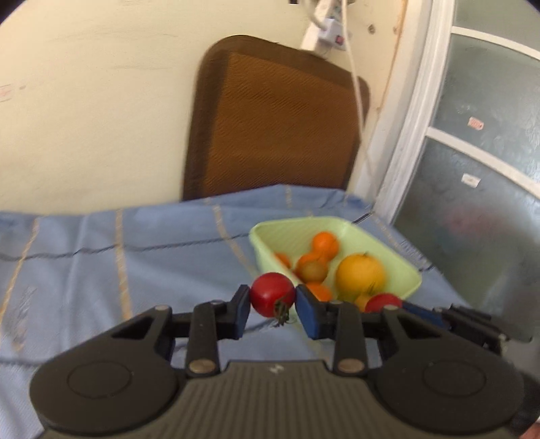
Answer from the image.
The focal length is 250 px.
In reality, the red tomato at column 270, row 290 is 2.6 cm wide.
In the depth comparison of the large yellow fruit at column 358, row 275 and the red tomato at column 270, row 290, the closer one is the red tomato.
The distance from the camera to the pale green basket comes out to 33.9 cm.
